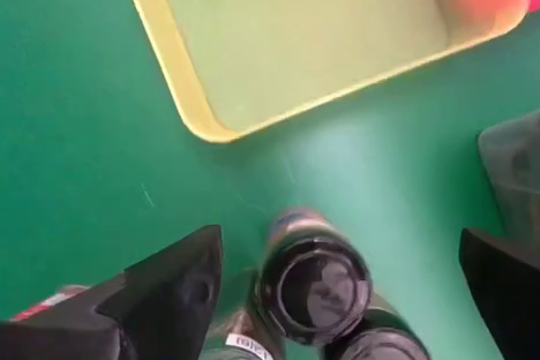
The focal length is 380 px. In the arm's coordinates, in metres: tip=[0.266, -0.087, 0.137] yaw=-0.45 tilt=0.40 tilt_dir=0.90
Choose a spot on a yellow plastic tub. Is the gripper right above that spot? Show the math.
Yellow plastic tub: at (275, 37)
Going straight down, the gripper lands at: (324, 224)
Offset right in the image ≈ -0.022 m
Offset up in the image ≈ 0.113 m
Image right, in the arm's axes = (cos(yaw), sin(yaw)) = (cos(-0.45), sin(-0.45)) = (0.900, -0.435)
Image up, in the arm's axes = (-sin(yaw), cos(yaw)) = (0.435, 0.900)
Move = offset right · image right + offset up · image up = -0.022 · (0.900, -0.435) + 0.113 · (0.435, 0.900) = (0.029, 0.111) m
Goal = tip + move = (0.266, -0.087) + (0.029, 0.111) = (0.295, 0.024) m
Distance to move = √(0.029² + 0.111²) = 0.115 m
Lined up (within 0.02 m)? 0.115 ≥ 0.02, so no
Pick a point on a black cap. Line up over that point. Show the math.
Black cap: at (316, 279)
Going straight down, the gripper lands at: (324, 224)
Offset right in the image ≈ -0.005 m
Offset up in the image ≈ -0.020 m
Image right, in the arm's axes = (cos(yaw), sin(yaw)) = (cos(-0.45), sin(-0.45)) = (0.900, -0.435)
Image up, in the arm's axes = (-sin(yaw), cos(yaw)) = (0.435, 0.900)
Move = offset right · image right + offset up · image up = -0.005 · (0.900, -0.435) + (-0.020) · (0.435, 0.900) = (-0.013, -0.016) m
Goal = tip + move = (0.266, -0.087) + (-0.013, -0.016) = (0.253, -0.103) m
Distance to move = √((-0.013)² + (-0.016)²) = 0.021 m
Lined up to begin with (within 0.02 m)? 0.021 ≥ 0.02, so no
